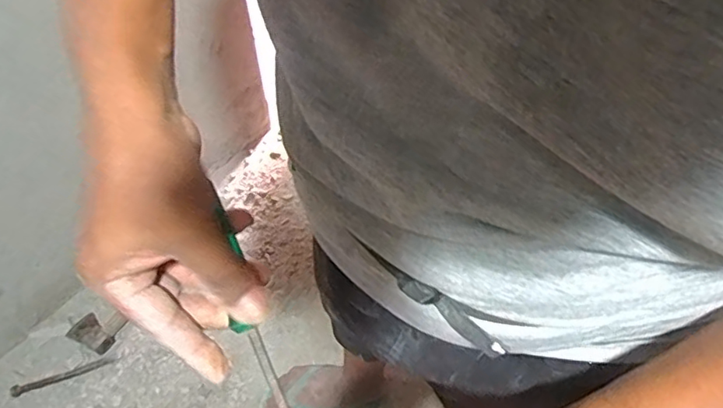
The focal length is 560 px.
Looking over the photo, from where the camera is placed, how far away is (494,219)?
0.220m

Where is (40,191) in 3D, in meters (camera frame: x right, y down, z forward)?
(-0.632, -0.024, 1.104)

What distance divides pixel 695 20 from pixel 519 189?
0.098 m

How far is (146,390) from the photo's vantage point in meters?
1.182

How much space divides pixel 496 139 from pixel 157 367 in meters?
1.170

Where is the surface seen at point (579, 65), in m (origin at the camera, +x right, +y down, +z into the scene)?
(0.064, -0.041, 0.167)

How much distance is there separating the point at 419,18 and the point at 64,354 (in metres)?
1.295

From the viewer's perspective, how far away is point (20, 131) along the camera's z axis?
1005mm

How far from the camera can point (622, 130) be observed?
0.166 meters

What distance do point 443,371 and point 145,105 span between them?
356 millimetres

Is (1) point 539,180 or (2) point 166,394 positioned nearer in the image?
(1) point 539,180

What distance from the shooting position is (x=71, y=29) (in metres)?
0.284

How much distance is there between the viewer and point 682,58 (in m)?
0.138

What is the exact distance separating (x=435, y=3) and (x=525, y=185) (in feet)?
0.265

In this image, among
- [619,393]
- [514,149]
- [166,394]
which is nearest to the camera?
[514,149]

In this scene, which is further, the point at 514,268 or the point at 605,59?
the point at 514,268

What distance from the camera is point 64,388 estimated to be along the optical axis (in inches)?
46.57

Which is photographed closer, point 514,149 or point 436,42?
point 436,42

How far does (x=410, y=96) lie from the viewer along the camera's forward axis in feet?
0.740

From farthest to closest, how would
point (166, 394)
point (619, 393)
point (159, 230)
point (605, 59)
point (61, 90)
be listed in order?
1. point (166, 394)
2. point (61, 90)
3. point (619, 393)
4. point (159, 230)
5. point (605, 59)

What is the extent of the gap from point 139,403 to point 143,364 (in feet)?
0.275

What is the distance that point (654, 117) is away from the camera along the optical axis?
15.2 centimetres

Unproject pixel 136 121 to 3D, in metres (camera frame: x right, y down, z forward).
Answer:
(-0.111, -0.041, 0.276)
